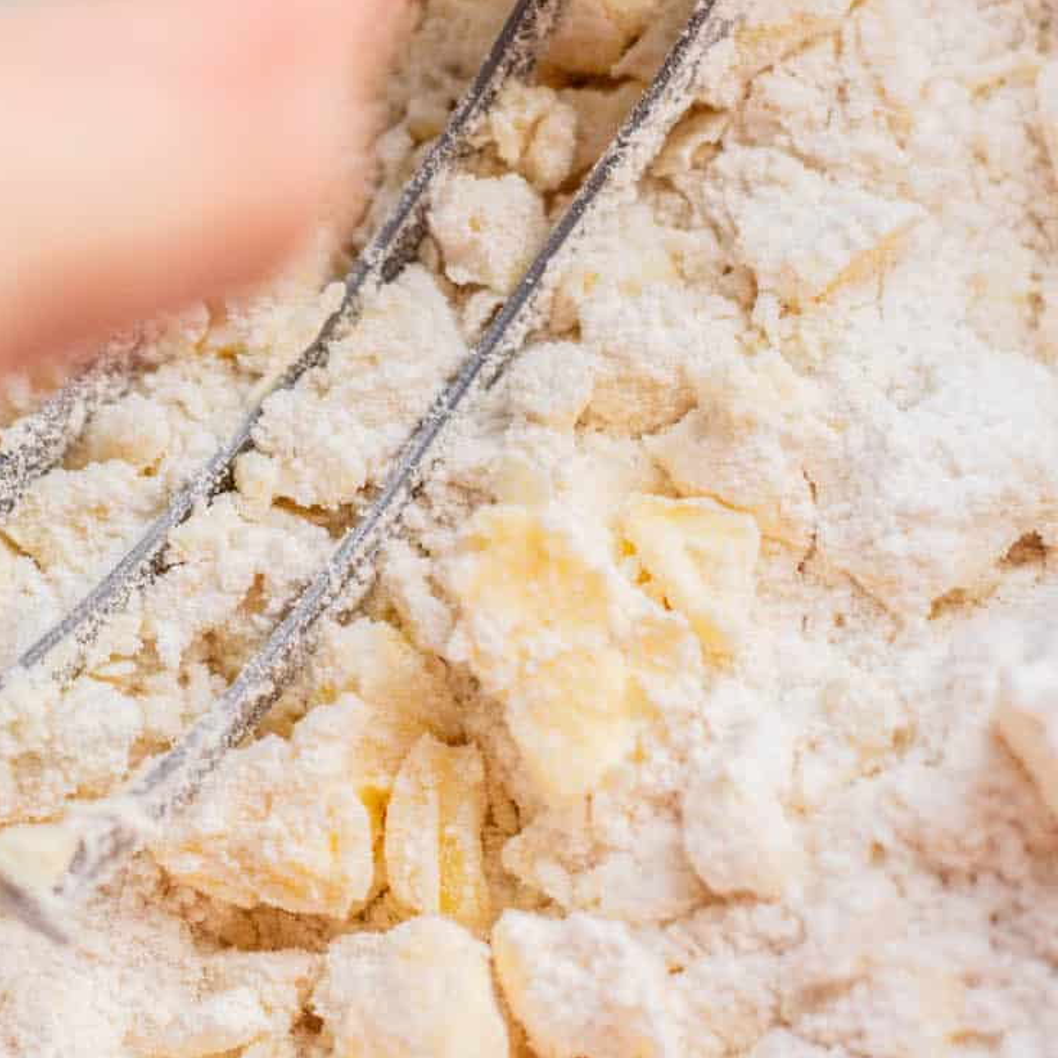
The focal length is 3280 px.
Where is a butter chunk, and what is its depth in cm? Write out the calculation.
Location: (557, 643)
Endpoints: (510, 506), (604, 776)
Size in pixels = sqrt((604 - 510)^2 + (776 - 506)^2) = 286 px
Real size ≈ 1.7 cm
Distance = focal length * real size / size in pixels = 3280 * 1.7 / 286 = 19.5 cm
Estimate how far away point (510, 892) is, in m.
0.194
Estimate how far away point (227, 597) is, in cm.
20.0
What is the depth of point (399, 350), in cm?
20.6
